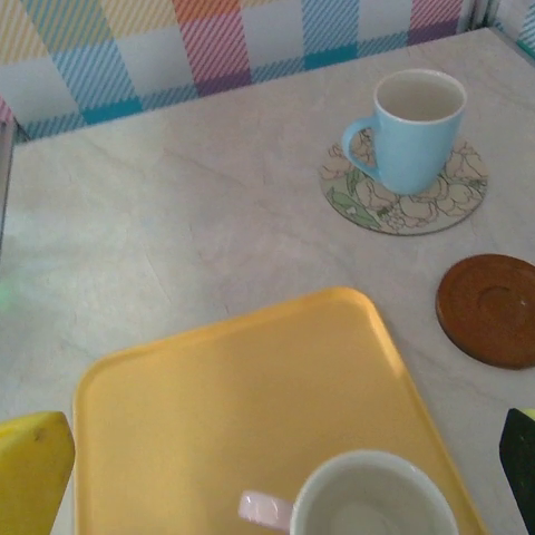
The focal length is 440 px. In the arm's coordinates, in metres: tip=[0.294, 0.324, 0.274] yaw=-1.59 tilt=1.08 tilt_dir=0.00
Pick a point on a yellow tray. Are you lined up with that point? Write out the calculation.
Yellow tray: pixel (204, 415)
Where the gripper would land if lowered vertically: (299, 519)
Offset right in the picture ≈ -0.076 m
Offset up in the picture ≈ 0.087 m
Picture right, in the arm's axes = (cos(yaw), sin(yaw)) = (cos(-1.59), sin(-1.59)) = (-0.019, -1.000)
Picture up, in the arm's axes = (-sin(yaw), cos(yaw)) = (1.000, -0.019)
Move = offset right × picture right + offset up × picture up = -0.076 × (-0.019, -1.000) + 0.087 × (1.000, -0.019) = (0.088, 0.074) m
Target = tip + move = (0.294, 0.324) + (0.088, 0.074) = (0.382, 0.398) m
Distance to move = √(0.088² + 0.074²) = 0.115 m
Lined up (within 0.02 m)? 0.115 ≥ 0.02, so no
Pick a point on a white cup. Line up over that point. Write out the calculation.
White cup: pixel (366, 493)
Where the gripper would land if lowered vertically: (299, 519)
Offset right in the picture ≈ 0.044 m
Offset up in the picture ≈ 0.022 m
Picture right, in the arm's axes = (cos(yaw), sin(yaw)) = (cos(-1.59), sin(-1.59)) = (-0.019, -1.000)
Picture up, in the arm's axes = (-sin(yaw), cos(yaw)) = (1.000, -0.019)
Move = offset right × picture right + offset up × picture up = 0.044 × (-0.019, -1.000) + 0.022 × (1.000, -0.019) = (0.021, -0.044) m
Target = tip + move = (0.294, 0.324) + (0.021, -0.044) = (0.315, 0.280) m
Distance to move = √(0.021² + (-0.044)²) = 0.049 m
Lined up already (within 0.02 m)? 0.049 ≥ 0.02, so no
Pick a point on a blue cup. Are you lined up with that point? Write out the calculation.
Blue cup: pixel (420, 103)
Where the gripper would land if lowered vertically: (299, 519)
Offset right in the picture ≈ 0.130 m
Offset up in the picture ≈ 0.362 m
Picture right, in the arm's axes = (cos(yaw), sin(yaw)) = (cos(-1.59), sin(-1.59)) = (-0.019, -1.000)
Picture up, in the arm's axes = (-sin(yaw), cos(yaw)) = (1.000, -0.019)
Move = offset right × picture right + offset up × picture up = 0.130 × (-0.019, -1.000) + 0.362 × (1.000, -0.019) = (0.360, -0.137) m
Target = tip + move = (0.294, 0.324) + (0.360, -0.137) = (0.654, 0.187) m
Distance to move = √(0.360² + (-0.137)²) = 0.385 m
Lined up (within 0.02 m)? 0.385 ≥ 0.02, so no
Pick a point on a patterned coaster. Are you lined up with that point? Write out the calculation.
Patterned coaster: pixel (360, 200)
Where the gripper would land if lowered vertically: (299, 519)
Offset right in the picture ≈ 0.073 m
Offset up in the picture ≈ 0.312 m
Picture right, in the arm's axes = (cos(yaw), sin(yaw)) = (cos(-1.59), sin(-1.59)) = (-0.019, -1.000)
Picture up, in the arm's axes = (-sin(yaw), cos(yaw)) = (1.000, -0.019)
Move = offset right × picture right + offset up × picture up = 0.073 × (-0.019, -1.000) + 0.312 × (1.000, -0.019) = (0.311, -0.079) m
Target = tip + move = (0.294, 0.324) + (0.311, -0.079) = (0.605, 0.245) m
Distance to move = √(0.311² + (-0.079)²) = 0.321 m
Lined up (within 0.02 m)? 0.321 ≥ 0.02, so no
